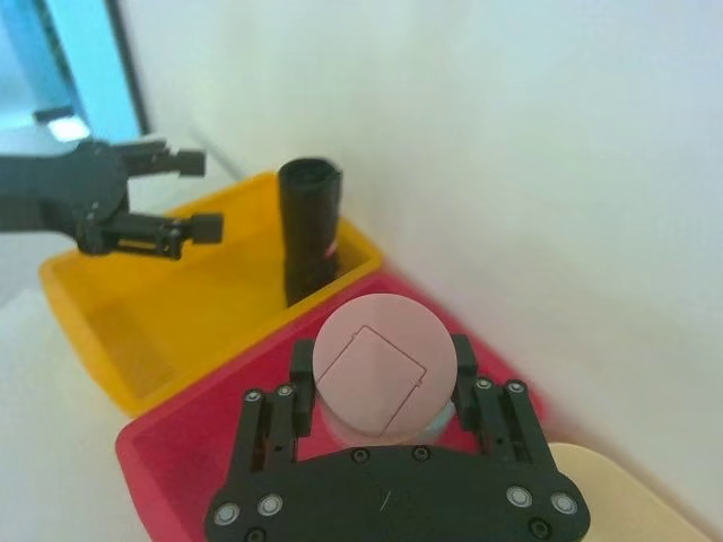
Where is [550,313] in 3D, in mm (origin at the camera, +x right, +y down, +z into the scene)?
(128, 29, 303)

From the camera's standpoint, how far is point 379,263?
398 mm

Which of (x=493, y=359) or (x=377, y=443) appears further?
(x=493, y=359)

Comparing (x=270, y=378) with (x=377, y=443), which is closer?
(x=377, y=443)

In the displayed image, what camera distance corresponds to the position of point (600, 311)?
27.6cm

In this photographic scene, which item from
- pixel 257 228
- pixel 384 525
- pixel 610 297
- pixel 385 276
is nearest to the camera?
pixel 384 525

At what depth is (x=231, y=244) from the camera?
1.585ft

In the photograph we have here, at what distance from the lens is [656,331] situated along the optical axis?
0.25 m

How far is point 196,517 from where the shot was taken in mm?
261

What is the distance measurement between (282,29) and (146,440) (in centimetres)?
33.8

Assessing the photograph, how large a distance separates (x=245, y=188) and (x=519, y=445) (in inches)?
15.41

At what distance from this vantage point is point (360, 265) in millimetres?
394

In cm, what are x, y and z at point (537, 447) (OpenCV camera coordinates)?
(5.1, 5.2, 13.0)

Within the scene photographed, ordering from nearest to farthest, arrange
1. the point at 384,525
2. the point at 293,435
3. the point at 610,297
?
the point at 384,525 → the point at 293,435 → the point at 610,297

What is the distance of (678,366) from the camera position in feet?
0.82

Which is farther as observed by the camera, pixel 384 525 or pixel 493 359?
pixel 493 359

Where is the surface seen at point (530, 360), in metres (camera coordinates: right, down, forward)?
(0.124, 0.067, 0.330)

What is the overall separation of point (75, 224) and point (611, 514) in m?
0.37

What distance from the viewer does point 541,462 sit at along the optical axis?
0.12m

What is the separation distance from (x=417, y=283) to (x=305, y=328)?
4.24 inches

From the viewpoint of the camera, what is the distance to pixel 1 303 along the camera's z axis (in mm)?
407

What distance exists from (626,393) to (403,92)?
25.1 centimetres

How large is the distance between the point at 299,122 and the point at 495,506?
0.39 metres
